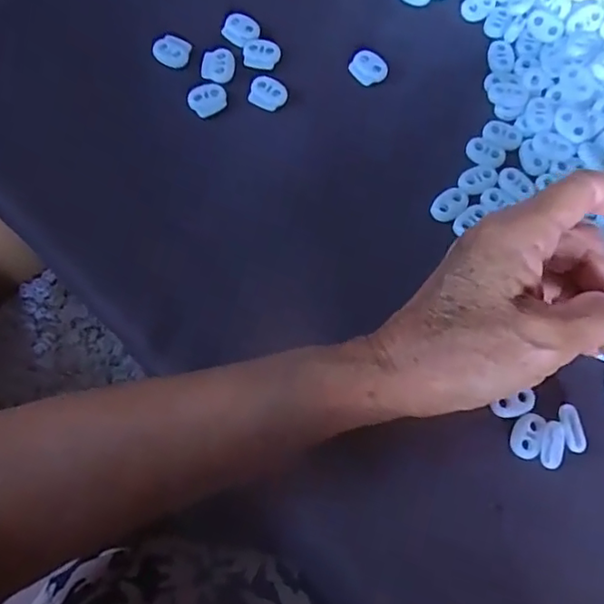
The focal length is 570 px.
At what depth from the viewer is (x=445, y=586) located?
266 millimetres

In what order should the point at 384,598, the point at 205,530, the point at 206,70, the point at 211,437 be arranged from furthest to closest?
1. the point at 206,70
2. the point at 205,530
3. the point at 384,598
4. the point at 211,437

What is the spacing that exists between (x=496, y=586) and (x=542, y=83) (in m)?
0.27

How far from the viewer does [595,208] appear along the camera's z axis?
0.24 meters

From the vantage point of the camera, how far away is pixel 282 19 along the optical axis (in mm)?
358

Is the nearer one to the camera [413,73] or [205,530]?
[205,530]

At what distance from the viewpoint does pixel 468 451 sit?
285 millimetres

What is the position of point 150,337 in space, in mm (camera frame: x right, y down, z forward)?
(-79, 19, 300)

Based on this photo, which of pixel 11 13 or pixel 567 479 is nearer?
pixel 567 479

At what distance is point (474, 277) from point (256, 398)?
3.96 inches

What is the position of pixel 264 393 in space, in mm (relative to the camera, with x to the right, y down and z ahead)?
(-16, 38, 237)

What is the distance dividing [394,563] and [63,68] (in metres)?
0.33

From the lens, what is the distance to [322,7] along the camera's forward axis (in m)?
0.36

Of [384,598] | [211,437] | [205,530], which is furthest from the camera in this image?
[205,530]

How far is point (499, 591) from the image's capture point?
0.26 metres

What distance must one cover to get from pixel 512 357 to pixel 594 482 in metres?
0.11

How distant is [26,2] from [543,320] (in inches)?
13.85

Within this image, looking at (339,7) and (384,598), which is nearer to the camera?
(384,598)

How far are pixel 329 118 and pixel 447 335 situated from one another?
176 mm

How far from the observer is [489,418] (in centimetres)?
28.7

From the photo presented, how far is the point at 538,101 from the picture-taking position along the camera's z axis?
0.33 meters

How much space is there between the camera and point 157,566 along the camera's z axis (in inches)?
12.15

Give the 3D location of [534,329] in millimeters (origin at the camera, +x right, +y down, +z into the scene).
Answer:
(87, 10, 215)
